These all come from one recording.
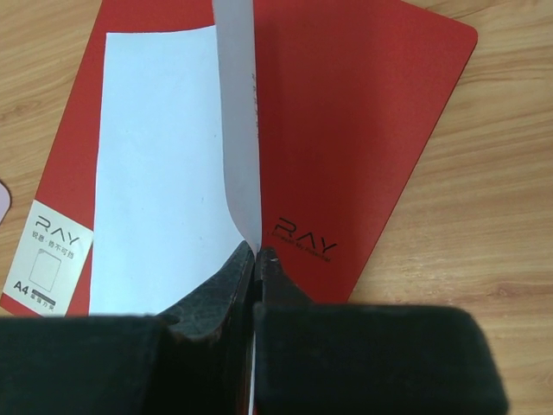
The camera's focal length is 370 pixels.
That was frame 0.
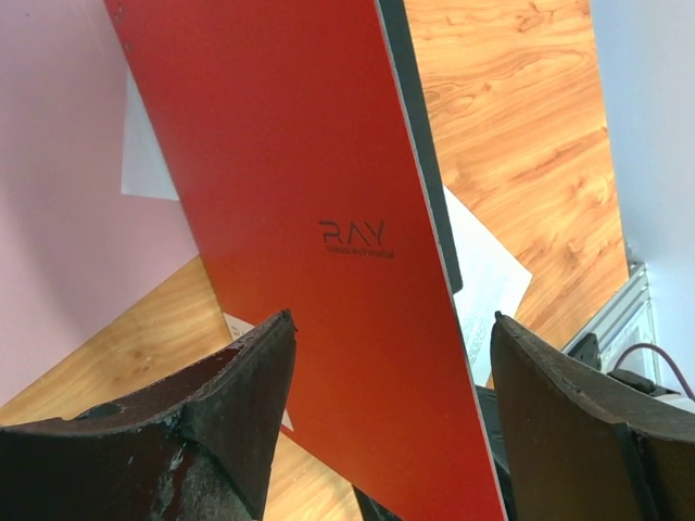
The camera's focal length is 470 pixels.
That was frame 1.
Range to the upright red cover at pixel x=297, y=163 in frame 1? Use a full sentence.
In camera coordinates, the upright red cover at pixel x=297, y=163 in frame 1 has a depth of 0.193 m.

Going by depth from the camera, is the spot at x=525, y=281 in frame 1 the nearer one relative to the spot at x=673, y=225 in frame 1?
yep

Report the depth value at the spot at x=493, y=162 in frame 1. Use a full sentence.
Along the camera's viewing axis, the spot at x=493, y=162 in frame 1 is 0.524 m out.

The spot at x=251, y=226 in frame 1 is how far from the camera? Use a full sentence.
The camera is separated from the spot at x=251, y=226 in frame 1 by 0.254 m.

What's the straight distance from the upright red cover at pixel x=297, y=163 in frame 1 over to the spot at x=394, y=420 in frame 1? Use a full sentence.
A straight line from the upright red cover at pixel x=297, y=163 in frame 1 to the spot at x=394, y=420 in frame 1 would be 0.122 m long.

